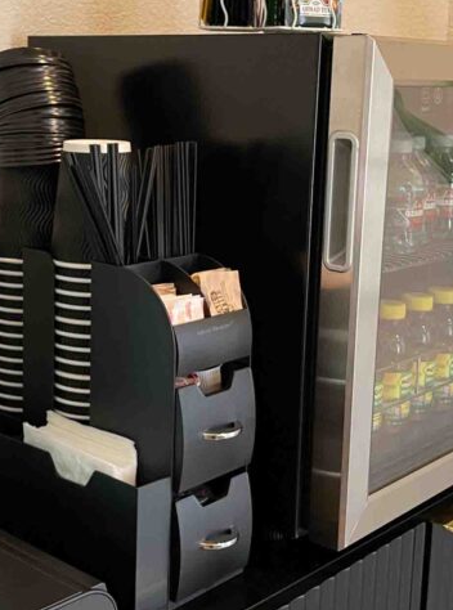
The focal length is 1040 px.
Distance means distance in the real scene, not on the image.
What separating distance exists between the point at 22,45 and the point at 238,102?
0.42 meters

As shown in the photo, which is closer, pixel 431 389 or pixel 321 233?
pixel 321 233

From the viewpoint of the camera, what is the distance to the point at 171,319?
3.52ft

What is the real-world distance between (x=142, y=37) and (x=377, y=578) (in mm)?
735

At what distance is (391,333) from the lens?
1.43m

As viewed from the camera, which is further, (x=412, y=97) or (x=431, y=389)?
(x=431, y=389)

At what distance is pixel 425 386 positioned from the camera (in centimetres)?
149

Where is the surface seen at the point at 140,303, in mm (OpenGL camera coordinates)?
(-90, 2, -1084)

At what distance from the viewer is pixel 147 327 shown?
1.08 m

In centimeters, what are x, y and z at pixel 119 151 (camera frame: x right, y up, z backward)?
(-12, 16, -110)

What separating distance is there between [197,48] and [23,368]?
0.44 m

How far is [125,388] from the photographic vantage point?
1114mm

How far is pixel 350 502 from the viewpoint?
1.24 meters

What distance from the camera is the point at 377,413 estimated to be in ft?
4.54

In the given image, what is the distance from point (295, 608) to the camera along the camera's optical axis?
1173 mm

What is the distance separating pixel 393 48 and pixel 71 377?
0.51 meters

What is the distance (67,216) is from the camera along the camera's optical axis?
114cm

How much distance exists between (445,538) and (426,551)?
0.13ft

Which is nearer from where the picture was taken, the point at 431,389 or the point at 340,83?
the point at 340,83

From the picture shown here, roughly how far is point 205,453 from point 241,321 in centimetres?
15

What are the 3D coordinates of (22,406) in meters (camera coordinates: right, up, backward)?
(-0.25, -0.12, -1.25)
